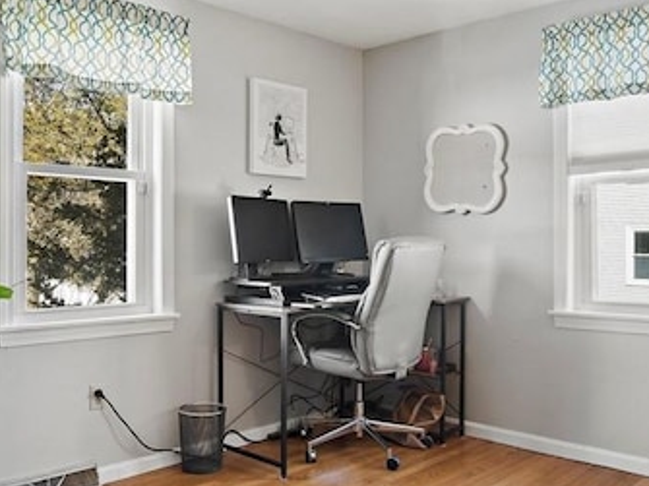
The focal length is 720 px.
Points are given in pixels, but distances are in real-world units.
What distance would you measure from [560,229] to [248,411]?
1964mm

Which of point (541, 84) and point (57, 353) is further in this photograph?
point (541, 84)

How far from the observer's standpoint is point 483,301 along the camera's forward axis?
4.17 meters

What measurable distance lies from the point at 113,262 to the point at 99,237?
14 cm

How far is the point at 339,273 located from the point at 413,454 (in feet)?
3.77

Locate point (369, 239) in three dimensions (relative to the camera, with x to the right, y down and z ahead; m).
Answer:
(0.29, -0.02, 4.75)

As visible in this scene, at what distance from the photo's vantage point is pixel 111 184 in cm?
352

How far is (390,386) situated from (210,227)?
61.8 inches

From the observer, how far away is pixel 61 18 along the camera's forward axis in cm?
315

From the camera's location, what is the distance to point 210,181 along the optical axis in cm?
385

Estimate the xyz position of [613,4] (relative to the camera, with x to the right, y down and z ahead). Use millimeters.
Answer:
(1435, -1185, 3662)

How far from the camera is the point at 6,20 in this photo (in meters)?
2.98

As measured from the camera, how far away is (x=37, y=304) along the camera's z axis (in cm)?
322

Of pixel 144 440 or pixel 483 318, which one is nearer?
pixel 144 440

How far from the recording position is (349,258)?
435 cm

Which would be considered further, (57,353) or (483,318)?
(483,318)

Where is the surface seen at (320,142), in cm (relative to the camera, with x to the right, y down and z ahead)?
(-3, -62, 448)

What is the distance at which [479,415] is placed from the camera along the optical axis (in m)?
4.18

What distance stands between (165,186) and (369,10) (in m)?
1.48

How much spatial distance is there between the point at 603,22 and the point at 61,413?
3.19 metres

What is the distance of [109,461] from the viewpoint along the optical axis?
11.2 ft
